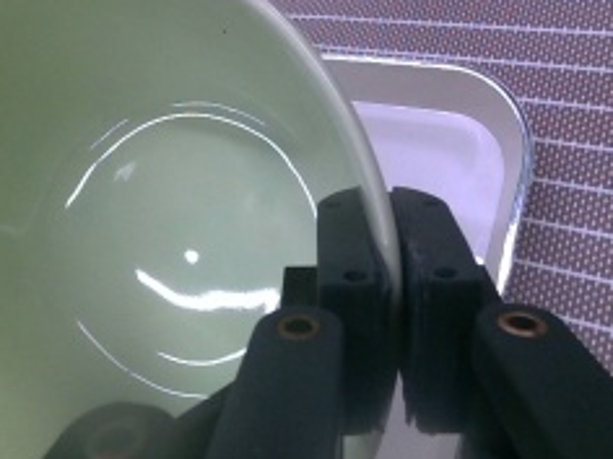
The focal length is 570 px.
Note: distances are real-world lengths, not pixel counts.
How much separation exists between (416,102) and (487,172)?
0.034m

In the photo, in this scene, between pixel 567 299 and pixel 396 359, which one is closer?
pixel 396 359

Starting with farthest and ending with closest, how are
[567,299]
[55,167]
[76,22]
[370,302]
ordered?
1. [55,167]
2. [567,299]
3. [76,22]
4. [370,302]

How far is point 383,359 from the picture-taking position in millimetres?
82

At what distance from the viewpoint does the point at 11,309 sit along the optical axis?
178mm

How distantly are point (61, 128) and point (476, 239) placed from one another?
12.9cm

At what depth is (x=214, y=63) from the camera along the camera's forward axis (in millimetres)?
137

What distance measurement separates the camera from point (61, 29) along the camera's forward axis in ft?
0.448

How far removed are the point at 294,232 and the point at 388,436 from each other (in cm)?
6.5

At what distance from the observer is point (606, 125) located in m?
0.162

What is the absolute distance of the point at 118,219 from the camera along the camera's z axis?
0.179m

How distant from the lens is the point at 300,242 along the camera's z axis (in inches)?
6.59

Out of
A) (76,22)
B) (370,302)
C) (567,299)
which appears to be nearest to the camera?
(370,302)

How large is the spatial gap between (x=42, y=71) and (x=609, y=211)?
6.37 inches

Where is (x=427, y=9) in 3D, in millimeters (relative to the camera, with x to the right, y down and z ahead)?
(44, -80, 198)

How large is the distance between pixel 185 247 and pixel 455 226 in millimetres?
104

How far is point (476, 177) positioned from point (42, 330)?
0.143 meters

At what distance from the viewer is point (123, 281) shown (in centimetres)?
18.1

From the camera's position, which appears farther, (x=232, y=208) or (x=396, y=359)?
(x=232, y=208)

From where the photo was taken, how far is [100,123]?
0.564 ft

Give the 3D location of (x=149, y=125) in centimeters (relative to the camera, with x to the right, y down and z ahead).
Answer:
(-4.8, -3.2, 17.3)

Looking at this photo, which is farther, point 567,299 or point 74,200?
point 74,200

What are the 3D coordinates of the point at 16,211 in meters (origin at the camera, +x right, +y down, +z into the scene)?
(-0.089, -0.006, 0.177)
